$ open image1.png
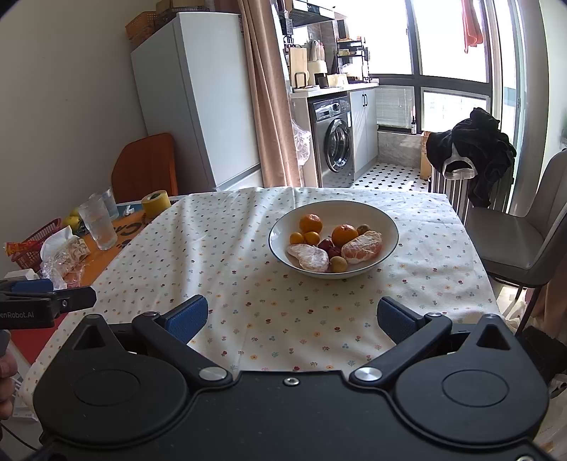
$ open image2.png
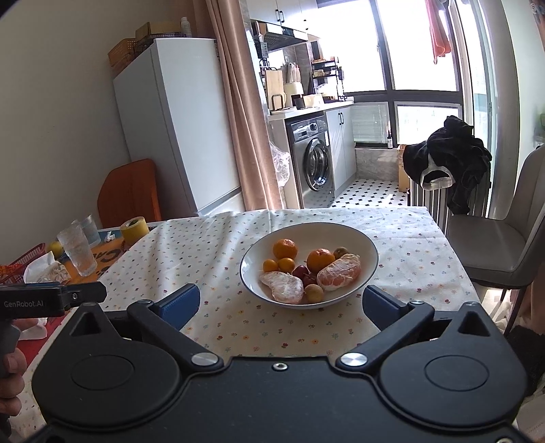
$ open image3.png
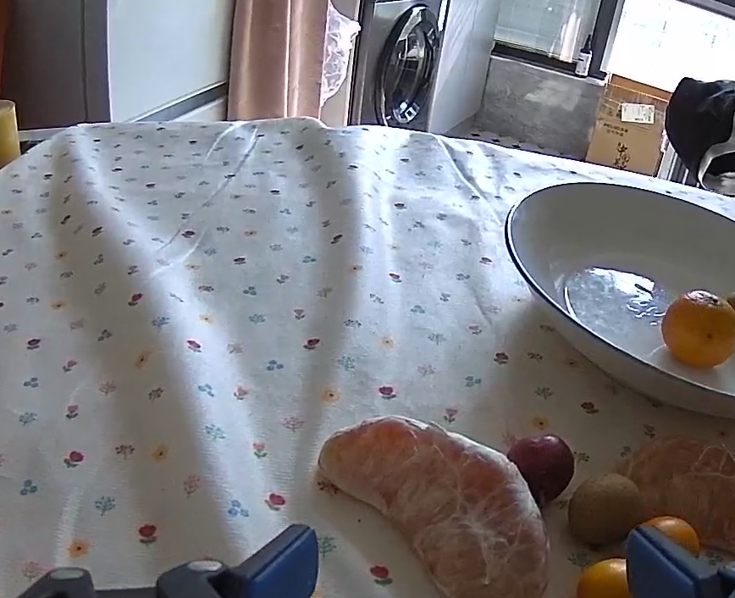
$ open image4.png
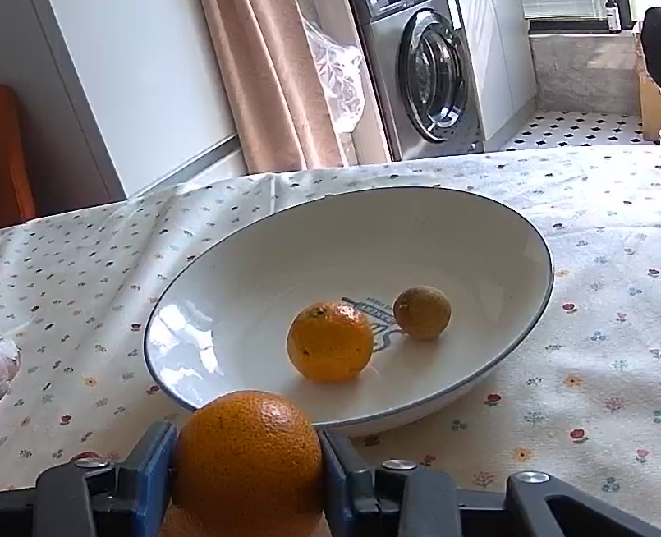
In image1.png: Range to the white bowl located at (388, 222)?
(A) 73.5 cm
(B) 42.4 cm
B
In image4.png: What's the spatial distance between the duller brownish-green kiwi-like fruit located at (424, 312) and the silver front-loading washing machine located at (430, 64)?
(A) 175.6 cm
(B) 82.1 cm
A
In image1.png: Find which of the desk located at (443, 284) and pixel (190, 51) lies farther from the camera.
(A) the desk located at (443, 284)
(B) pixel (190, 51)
B
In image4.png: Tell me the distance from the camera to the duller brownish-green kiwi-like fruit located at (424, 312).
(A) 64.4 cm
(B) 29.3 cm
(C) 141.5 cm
B
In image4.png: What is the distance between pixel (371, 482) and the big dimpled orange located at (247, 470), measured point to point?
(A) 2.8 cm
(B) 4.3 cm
A
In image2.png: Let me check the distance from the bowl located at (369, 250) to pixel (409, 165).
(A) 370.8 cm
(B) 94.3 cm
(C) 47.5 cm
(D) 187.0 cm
B
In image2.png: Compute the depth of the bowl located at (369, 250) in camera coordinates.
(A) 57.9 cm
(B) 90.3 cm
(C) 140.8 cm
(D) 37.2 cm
D
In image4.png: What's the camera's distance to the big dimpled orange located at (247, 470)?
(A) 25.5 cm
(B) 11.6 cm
B
